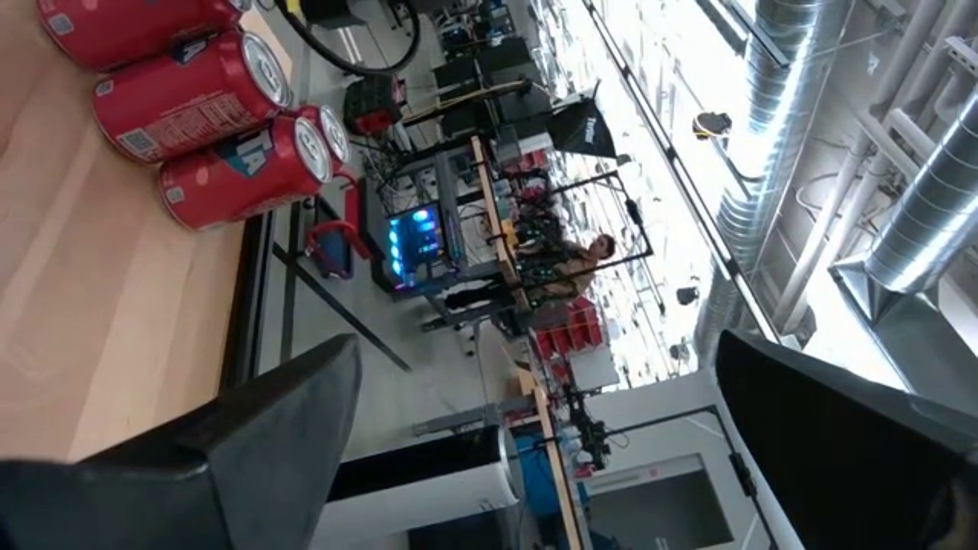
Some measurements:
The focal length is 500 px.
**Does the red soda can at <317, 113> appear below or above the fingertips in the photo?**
Above.

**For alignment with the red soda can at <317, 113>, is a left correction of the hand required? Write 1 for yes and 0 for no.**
1

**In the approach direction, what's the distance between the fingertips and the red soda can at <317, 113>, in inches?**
14.1 in.

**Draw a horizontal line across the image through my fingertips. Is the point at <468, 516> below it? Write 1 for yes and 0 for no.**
1.

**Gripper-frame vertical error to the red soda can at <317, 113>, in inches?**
Up by 1.3 in.

